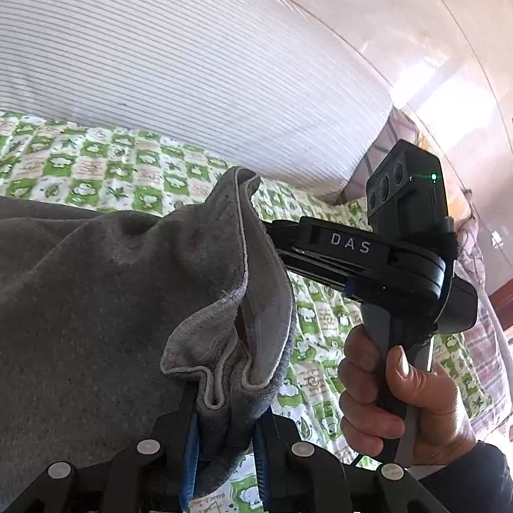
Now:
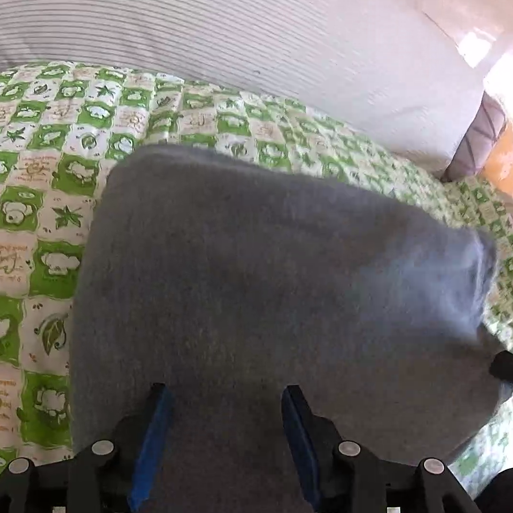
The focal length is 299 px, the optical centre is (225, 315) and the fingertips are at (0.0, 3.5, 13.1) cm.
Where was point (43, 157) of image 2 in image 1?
out of view
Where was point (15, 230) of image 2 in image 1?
out of view
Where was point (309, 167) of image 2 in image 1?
[118, 201]
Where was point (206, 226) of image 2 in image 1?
out of view
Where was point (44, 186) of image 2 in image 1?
out of view
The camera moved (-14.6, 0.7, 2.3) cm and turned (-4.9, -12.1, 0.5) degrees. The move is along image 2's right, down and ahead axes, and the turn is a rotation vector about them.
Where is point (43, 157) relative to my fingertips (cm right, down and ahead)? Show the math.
In image 1: out of view, so can't triangulate
Depth by eye ≈ 19.2 cm
Right of the camera ≈ -15.4 cm
Down from the camera ≈ -13.4 cm
Offset = (right, down, depth) − fingertips = (-15.4, -13.4, 19.2) − (0.0, 3.5, 13.1) = (-15.4, -16.9, 6.1) cm
Between the fingers? no
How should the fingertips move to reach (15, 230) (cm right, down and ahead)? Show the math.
In image 1: out of view, so can't triangulate
Depth by eye ≈ 16.4 cm
Right of the camera ≈ -14.7 cm
Down from the camera ≈ -6.0 cm
Offset = (right, down, depth) − fingertips = (-14.7, -6.0, 16.4) − (0.0, 3.5, 13.1) = (-14.7, -9.5, 3.3) cm
Between the fingers? no
